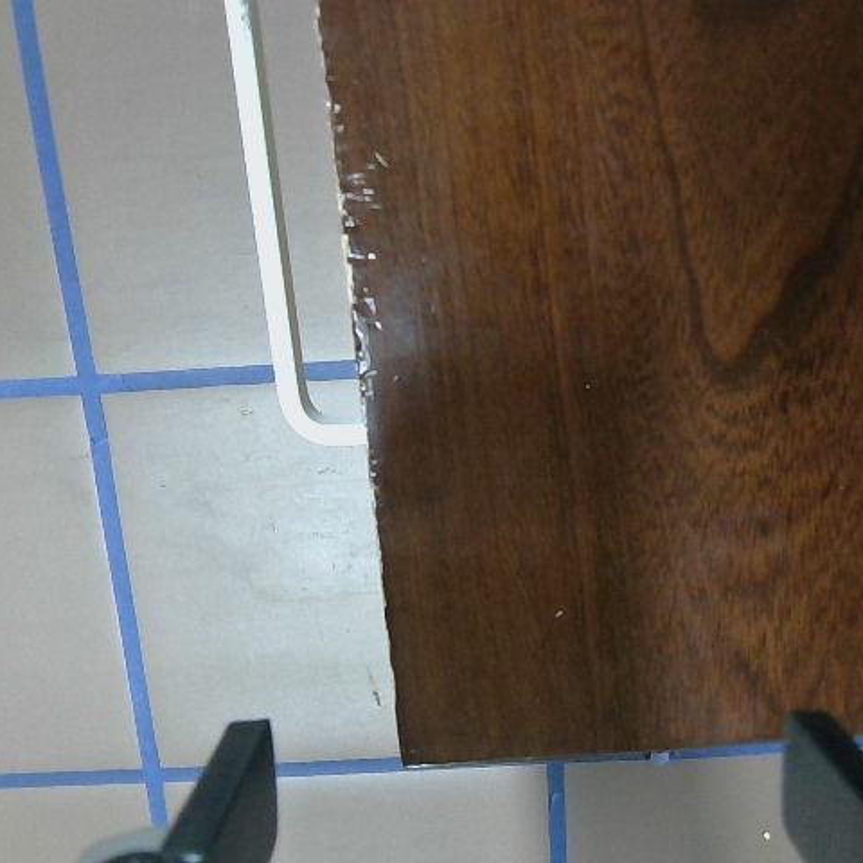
TCP line-up move for the slim white handle ... 80 mm left and 163 mm up
end effector to the slim white handle axial ... 121 mm
